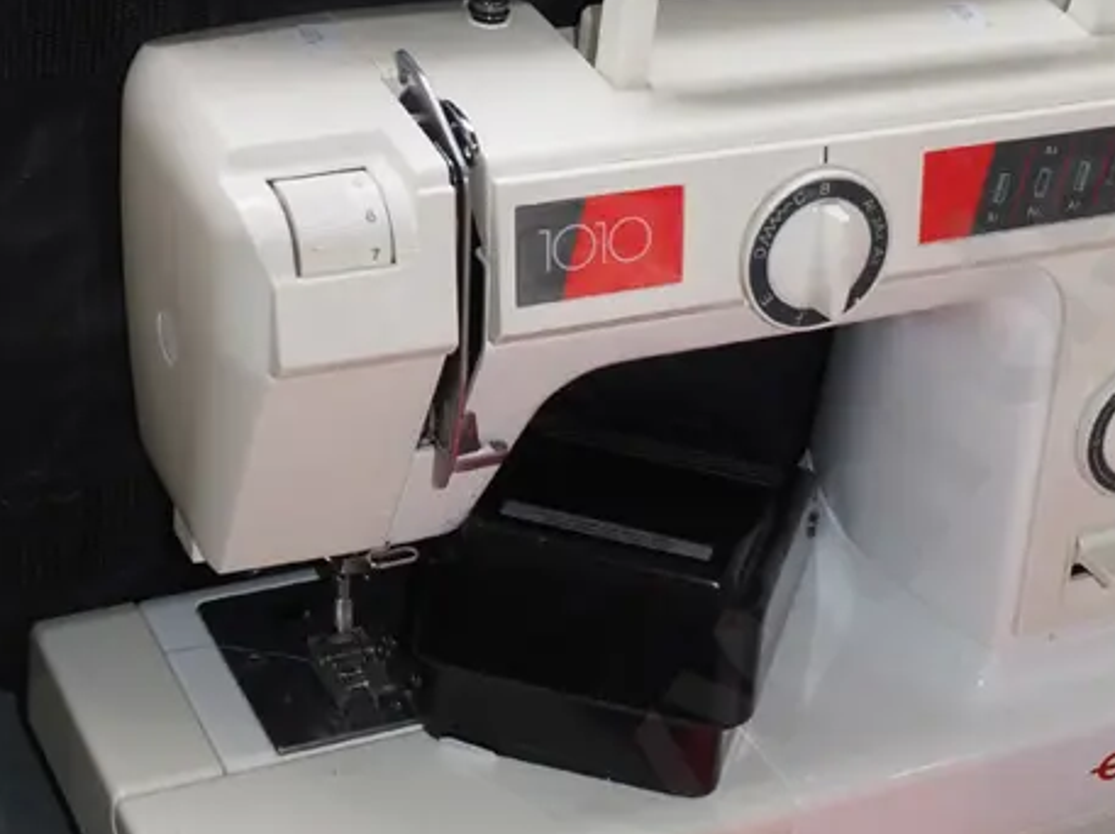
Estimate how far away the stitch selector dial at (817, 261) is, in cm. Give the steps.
Edges: (817, 177), (817, 328)
Physical span ≈ 4.2 cm
Span in the image = 328 - 177 = 151 px
Focal length ≈ 2600 px
Depth = focal length * physical span / span in the image = 2600 * 4.2 / 151 = 72.3 cm
